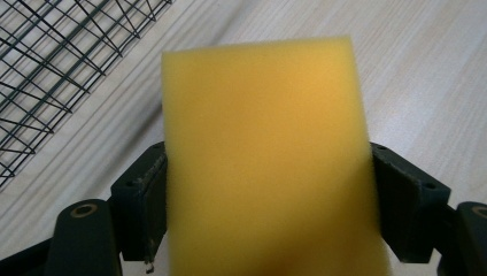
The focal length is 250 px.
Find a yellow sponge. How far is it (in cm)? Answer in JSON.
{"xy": [264, 160], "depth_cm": 8.2}
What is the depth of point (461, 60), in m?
0.145
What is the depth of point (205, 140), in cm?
8.3
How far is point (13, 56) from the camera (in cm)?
13.2
